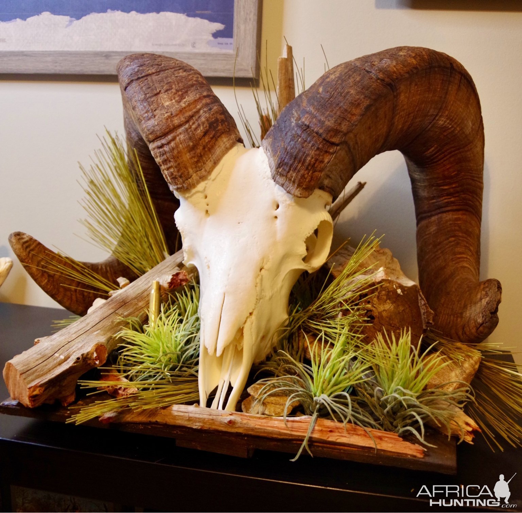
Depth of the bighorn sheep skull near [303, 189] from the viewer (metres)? 0.775
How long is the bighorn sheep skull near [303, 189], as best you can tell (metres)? 0.520
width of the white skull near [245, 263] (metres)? 0.145
